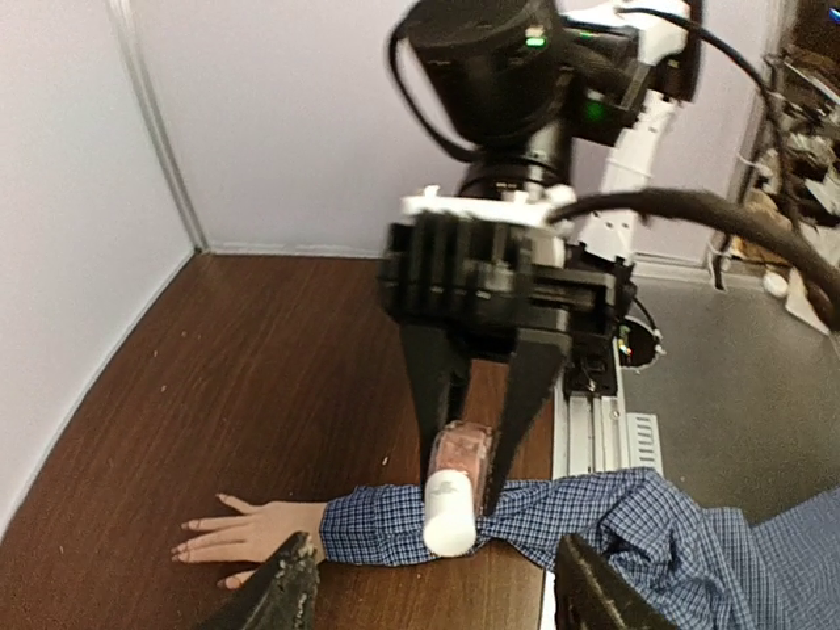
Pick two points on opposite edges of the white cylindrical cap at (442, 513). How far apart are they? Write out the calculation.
Physical size ≈ 1.5 cm
Edge pixels: (425, 513), (474, 513)
Apparent size = 474 - 425 = 49 px
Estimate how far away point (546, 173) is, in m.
0.198
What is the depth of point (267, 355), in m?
0.603
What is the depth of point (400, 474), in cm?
46.4
